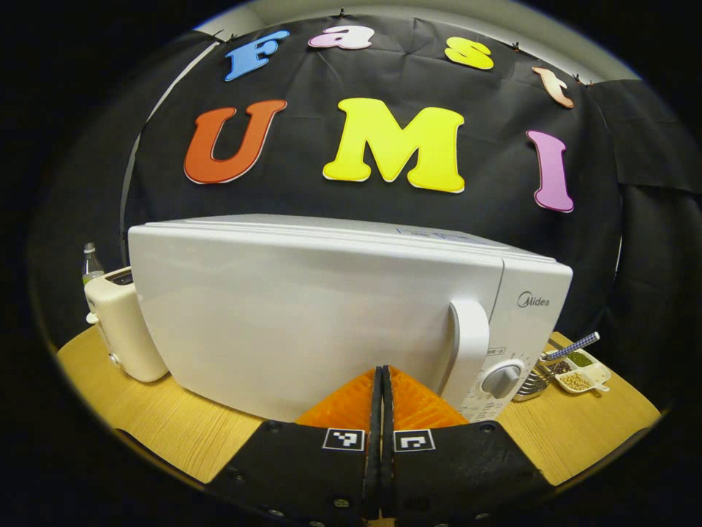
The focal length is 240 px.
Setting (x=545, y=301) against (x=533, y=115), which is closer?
(x=545, y=301)

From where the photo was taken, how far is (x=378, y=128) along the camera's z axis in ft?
1.602

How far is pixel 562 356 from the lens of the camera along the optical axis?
0.614ft

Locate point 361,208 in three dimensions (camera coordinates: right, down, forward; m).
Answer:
(0.022, -0.143, 0.526)

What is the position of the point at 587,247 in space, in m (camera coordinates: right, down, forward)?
(0.668, -0.057, 0.409)

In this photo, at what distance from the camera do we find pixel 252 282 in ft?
0.438

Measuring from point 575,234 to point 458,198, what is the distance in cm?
38.2

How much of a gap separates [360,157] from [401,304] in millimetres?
489

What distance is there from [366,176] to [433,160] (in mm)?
170

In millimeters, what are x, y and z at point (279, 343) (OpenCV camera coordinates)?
(-49, 60, 144)

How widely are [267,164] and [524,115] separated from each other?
752mm

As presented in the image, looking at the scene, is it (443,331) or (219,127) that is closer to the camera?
(443,331)

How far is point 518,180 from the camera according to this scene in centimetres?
45.4

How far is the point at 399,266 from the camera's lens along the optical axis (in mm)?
123

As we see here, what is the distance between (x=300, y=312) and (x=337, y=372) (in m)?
0.057

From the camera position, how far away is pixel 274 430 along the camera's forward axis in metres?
0.065

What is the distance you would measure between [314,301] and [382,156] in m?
0.493

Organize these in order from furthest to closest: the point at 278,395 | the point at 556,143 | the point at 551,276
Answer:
the point at 556,143
the point at 278,395
the point at 551,276

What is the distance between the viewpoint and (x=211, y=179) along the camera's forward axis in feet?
1.662

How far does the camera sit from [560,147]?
0.394 metres

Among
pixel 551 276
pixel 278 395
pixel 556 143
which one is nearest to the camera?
pixel 551 276

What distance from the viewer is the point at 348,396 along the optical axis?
104mm

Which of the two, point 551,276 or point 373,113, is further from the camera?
point 373,113
